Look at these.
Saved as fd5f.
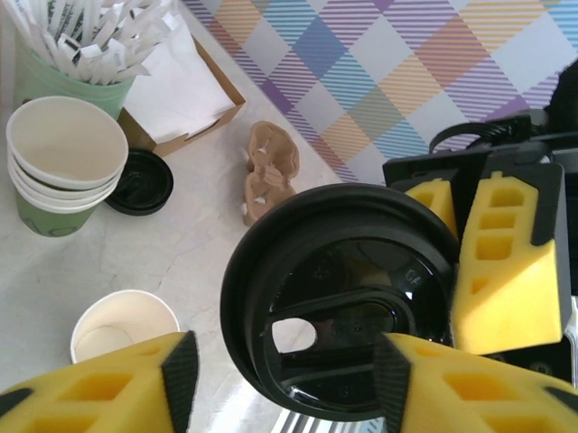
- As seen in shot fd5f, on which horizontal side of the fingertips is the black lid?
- Left.
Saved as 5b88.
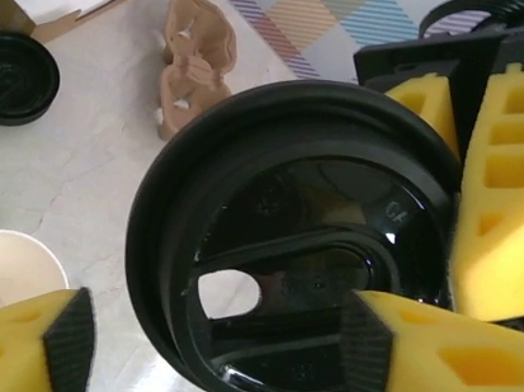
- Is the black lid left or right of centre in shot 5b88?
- Left.
